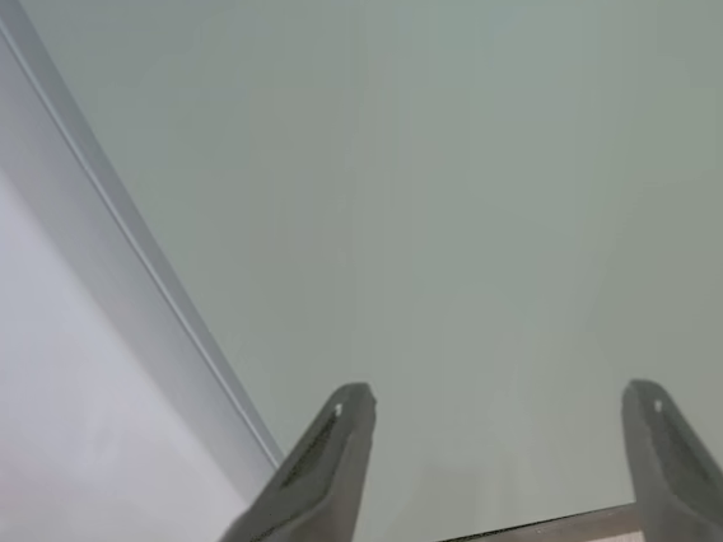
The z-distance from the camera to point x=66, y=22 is 26 centimeters.
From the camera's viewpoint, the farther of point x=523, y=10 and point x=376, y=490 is point x=376, y=490.
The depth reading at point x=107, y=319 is 33 centimeters.
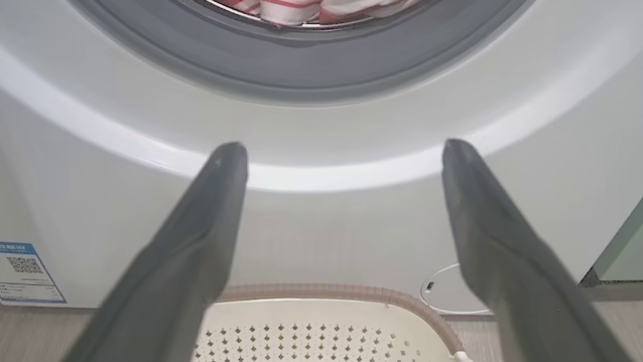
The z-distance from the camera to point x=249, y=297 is 45 centimeters.
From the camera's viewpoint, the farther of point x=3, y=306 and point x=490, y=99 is point x=3, y=306.
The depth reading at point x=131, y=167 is 40 centimeters.
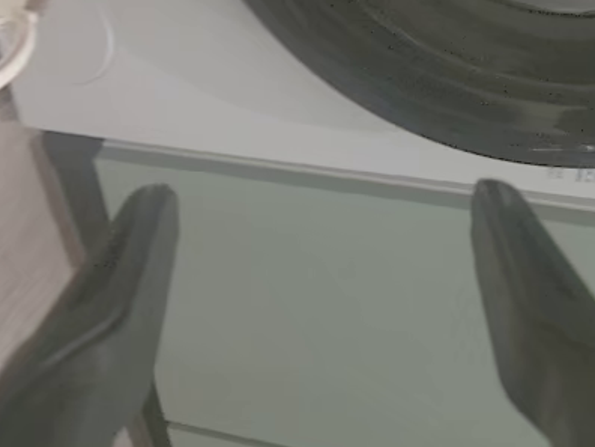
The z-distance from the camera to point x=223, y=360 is 86 centimeters.
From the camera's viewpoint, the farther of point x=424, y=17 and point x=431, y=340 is point x=431, y=340.
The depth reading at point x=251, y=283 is 76 centimeters.
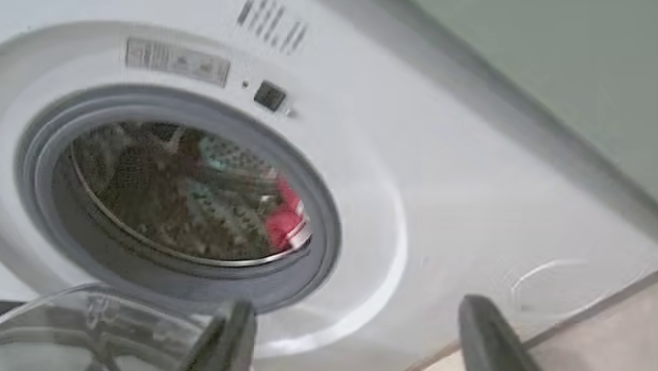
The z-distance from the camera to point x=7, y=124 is 52 centimeters.
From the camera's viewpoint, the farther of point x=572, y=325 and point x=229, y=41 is point x=572, y=325.
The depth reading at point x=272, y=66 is 46 centimeters.
